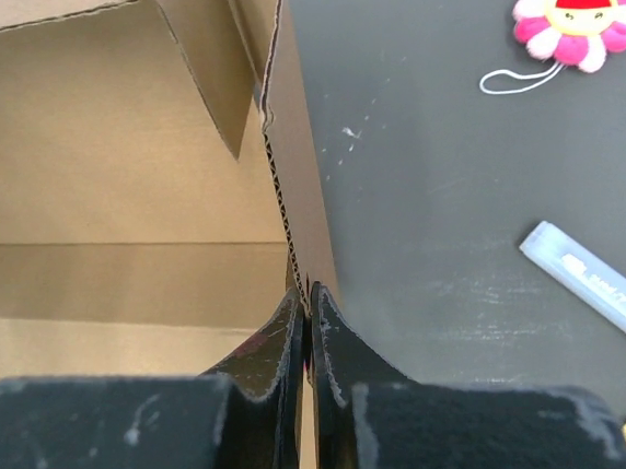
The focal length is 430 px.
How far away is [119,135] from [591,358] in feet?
0.943

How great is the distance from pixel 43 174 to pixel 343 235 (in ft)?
0.605

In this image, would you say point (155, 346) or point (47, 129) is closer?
point (47, 129)

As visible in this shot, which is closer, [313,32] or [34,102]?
[34,102]

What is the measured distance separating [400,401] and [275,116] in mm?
98

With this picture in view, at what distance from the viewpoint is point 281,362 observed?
8.4cm

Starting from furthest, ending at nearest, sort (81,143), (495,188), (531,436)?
(495,188) > (81,143) > (531,436)

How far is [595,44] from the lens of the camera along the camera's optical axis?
243 mm

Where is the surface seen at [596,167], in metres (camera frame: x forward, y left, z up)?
(0.251, -0.170, 0.040)

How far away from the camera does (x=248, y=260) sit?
0.279 m

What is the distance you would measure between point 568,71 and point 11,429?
1.026ft

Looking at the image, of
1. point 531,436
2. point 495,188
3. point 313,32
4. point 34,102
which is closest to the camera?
point 531,436

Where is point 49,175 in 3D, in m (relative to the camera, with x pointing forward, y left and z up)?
(0.254, 0.156, 0.035)

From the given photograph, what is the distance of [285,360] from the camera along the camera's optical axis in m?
0.085

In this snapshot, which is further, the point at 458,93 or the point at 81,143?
the point at 458,93

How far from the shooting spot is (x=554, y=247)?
0.791 ft

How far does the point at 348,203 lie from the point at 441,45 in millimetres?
121

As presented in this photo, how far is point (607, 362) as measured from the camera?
0.239 metres

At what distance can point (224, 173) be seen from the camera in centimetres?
23.7

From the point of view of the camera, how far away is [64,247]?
0.314 metres

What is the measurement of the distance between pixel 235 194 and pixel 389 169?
3.89 inches

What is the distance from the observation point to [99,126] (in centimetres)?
21.8

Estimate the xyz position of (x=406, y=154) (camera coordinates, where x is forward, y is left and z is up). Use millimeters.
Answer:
(275, -60, 51)
